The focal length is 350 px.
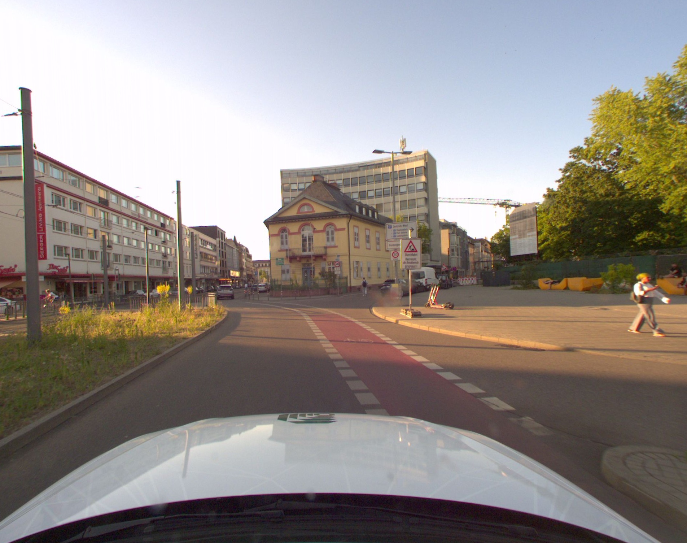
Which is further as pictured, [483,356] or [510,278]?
[510,278]

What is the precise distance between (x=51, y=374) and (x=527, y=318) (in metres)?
14.3

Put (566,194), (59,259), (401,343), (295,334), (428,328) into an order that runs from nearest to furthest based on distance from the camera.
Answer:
(401,343) < (295,334) < (428,328) < (59,259) < (566,194)

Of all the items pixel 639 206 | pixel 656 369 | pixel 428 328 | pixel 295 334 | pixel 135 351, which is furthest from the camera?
pixel 639 206

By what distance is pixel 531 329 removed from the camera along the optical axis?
11.1 m

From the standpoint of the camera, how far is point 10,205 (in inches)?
1208

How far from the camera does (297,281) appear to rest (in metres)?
41.5

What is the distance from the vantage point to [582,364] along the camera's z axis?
6.97 m

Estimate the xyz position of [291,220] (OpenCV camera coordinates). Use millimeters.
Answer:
(-6355, -5997, 41197)

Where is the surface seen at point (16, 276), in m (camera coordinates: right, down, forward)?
(-30.52, 0.40, 29.14)

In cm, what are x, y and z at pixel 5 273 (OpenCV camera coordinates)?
(-3138, 12, 2894)

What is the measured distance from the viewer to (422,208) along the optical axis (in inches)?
2974

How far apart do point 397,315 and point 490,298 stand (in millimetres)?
13141

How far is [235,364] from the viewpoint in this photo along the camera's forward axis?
6.65 m

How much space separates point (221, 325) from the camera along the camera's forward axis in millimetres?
12544

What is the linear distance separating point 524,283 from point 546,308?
59.5 feet

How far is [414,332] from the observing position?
454 inches

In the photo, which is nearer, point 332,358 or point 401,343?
point 332,358

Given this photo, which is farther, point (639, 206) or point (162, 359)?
point (639, 206)

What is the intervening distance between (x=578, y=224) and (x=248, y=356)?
49050 millimetres

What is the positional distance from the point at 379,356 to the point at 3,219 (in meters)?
41.6

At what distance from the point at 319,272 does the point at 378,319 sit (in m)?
26.1

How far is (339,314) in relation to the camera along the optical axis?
707 inches
